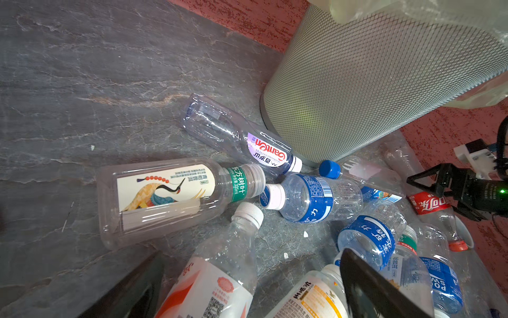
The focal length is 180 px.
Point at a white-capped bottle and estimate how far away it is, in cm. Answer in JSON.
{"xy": [214, 287], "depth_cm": 13.4}
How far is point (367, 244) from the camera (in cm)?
23.9
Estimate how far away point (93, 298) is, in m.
0.146
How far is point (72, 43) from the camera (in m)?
0.243
